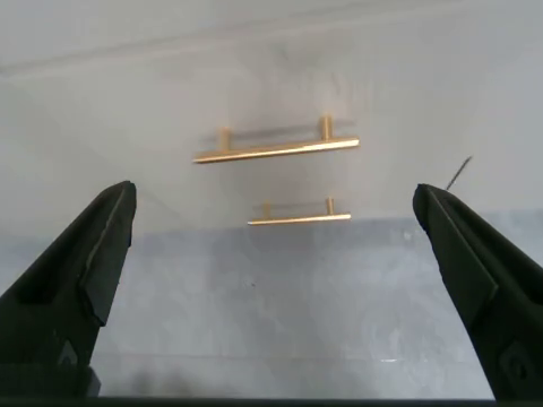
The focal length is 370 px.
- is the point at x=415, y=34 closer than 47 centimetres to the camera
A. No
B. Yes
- B. Yes
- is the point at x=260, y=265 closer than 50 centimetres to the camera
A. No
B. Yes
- A. No
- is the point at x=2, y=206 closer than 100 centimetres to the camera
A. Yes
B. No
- A. Yes
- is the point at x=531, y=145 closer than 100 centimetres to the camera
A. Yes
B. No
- A. Yes
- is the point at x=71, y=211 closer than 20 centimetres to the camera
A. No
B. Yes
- A. No
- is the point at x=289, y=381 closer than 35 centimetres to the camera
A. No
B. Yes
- A. No
